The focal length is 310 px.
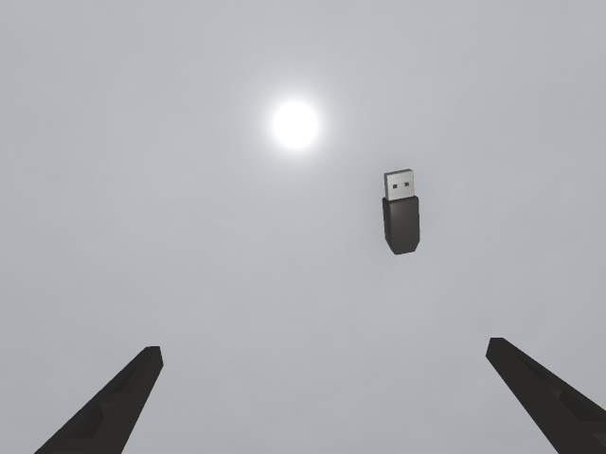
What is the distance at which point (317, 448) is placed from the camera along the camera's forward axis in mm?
205

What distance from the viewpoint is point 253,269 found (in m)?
0.15

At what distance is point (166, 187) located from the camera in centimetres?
13.6

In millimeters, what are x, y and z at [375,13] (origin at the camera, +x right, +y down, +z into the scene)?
(28, -83, 119)

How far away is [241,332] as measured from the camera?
167mm

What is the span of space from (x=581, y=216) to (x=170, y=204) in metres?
0.20

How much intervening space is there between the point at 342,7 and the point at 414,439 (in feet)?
0.84

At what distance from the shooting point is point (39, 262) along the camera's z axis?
14.4 cm

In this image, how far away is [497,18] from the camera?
12.2 centimetres

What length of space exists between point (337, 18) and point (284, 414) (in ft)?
0.70

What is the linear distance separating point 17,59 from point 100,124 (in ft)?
0.11

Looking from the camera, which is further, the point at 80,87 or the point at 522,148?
the point at 522,148

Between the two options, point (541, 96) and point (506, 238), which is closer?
point (541, 96)

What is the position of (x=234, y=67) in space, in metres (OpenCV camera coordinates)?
(-0.027, -0.063, 0.121)

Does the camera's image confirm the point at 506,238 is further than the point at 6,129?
Yes

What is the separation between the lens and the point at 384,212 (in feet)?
0.47

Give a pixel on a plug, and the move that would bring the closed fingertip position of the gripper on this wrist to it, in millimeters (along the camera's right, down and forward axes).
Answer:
(401, 212), offset (37, -45, 45)

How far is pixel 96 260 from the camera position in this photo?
14.6 centimetres
